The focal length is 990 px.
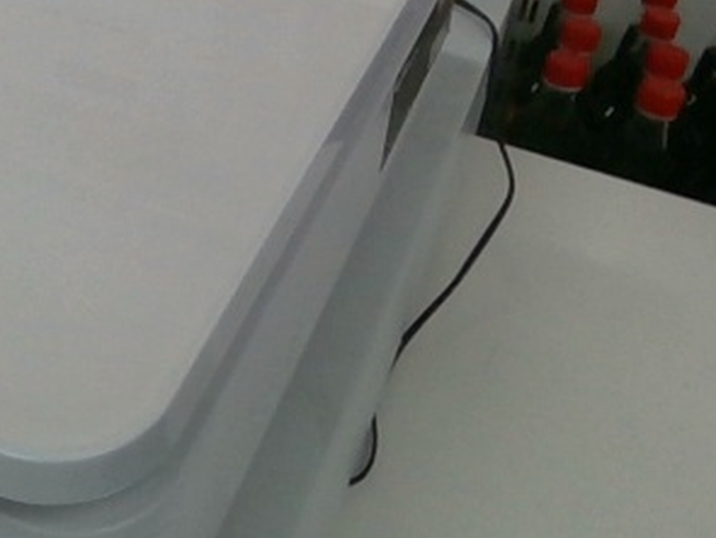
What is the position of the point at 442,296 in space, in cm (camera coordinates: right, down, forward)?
(3.9, 1.2, 47.8)

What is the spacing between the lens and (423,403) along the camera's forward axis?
1.402ft

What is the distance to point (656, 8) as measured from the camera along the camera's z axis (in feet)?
2.829

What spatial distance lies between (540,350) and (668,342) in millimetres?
67

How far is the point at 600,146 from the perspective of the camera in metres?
0.782

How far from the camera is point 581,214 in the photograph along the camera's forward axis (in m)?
0.554

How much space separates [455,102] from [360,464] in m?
0.155

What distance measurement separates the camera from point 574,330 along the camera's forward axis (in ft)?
1.572

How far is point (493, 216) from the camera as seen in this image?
0.538 metres

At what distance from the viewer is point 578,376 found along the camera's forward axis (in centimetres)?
45.7

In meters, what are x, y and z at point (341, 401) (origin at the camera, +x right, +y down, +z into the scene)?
(-0.006, 0.040, 0.309)

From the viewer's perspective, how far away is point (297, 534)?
30.8 centimetres

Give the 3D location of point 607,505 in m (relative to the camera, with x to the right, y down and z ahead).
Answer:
(0.097, 0.092, 0.404)

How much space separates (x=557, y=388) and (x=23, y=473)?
0.328 metres

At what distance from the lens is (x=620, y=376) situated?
1.514ft
